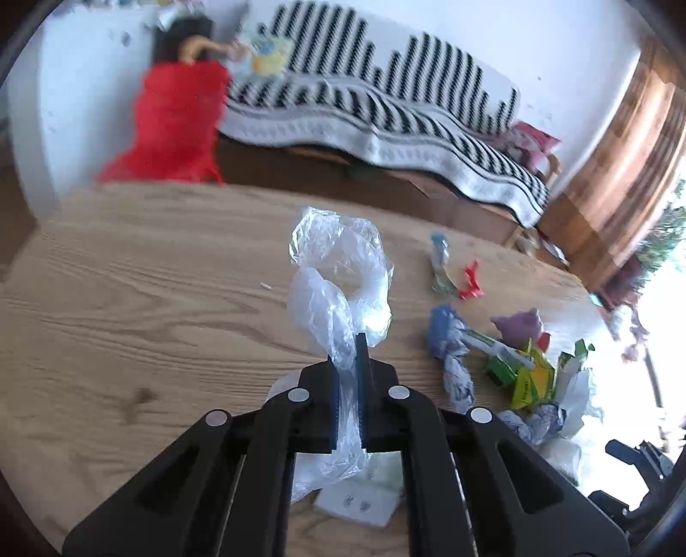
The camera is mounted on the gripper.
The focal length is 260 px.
Operator: Is the wooden table at pixel 150,300 in excess of 0.09 metres from the lens?
A: No
B: Yes
Robot: B
Operator: Is the spot at 395,405 in excess of 0.06 metres from the lens?
A: No
B: Yes
Robot: B
Operator: Is the spot at 233,319 in excess of 0.4 metres from the lens?
A: Yes
B: No
Robot: B
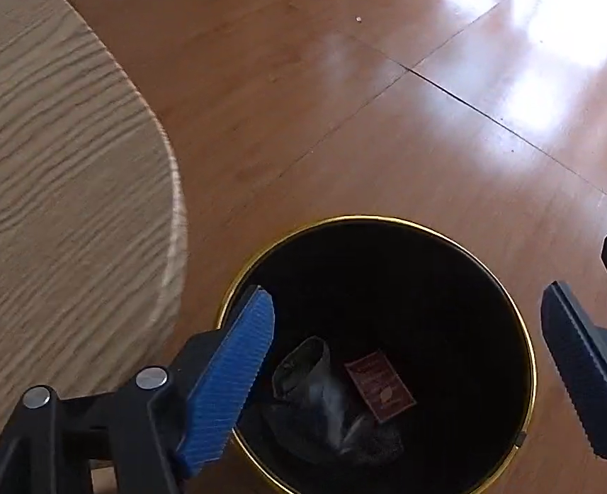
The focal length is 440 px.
Operator: Is the flat red cigarette pack at pixel 379,385 in excess of 0.3 metres from the lens?
A: No
B: Yes
Robot: B
Operator: Is the spot at 225,227 in excess of 0.5 metres from the lens?
A: No
B: Yes
Robot: B
Operator: Is the spot at 403,356 in excess of 0.29 metres from the lens?
A: No
B: Yes
Robot: B
